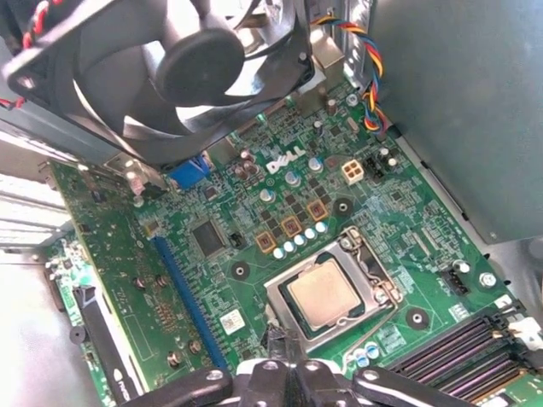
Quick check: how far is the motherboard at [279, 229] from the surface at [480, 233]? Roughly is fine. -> 5 inches
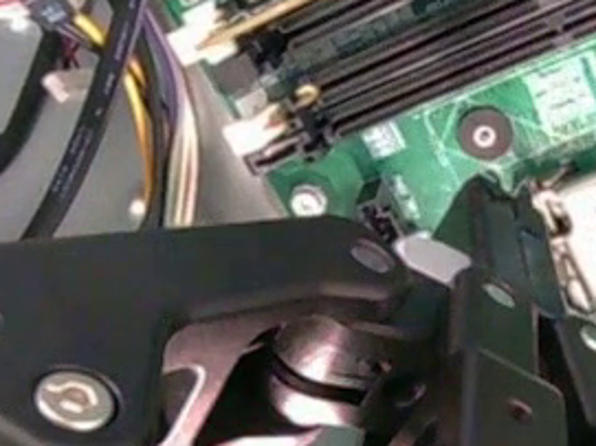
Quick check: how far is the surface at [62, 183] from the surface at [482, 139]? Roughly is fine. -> 4 inches
